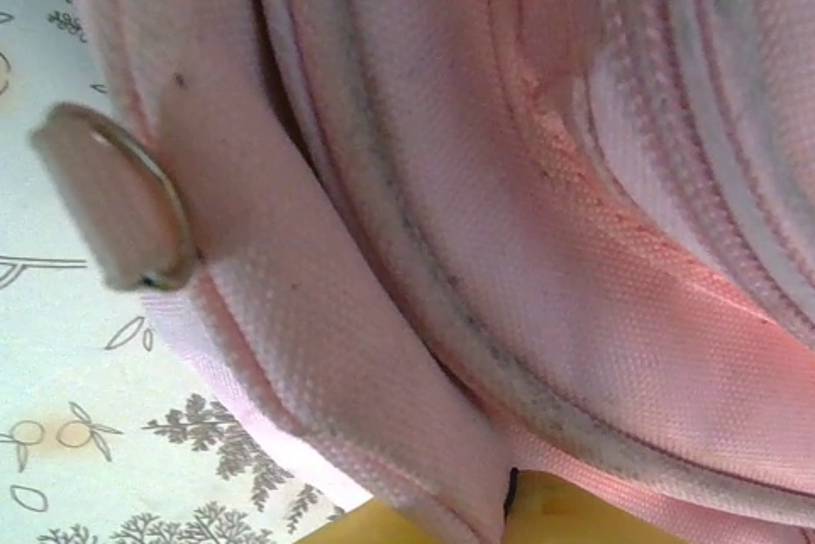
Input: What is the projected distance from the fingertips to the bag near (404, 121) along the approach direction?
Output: 0.9 cm.
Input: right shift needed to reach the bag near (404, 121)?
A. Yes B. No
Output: B.
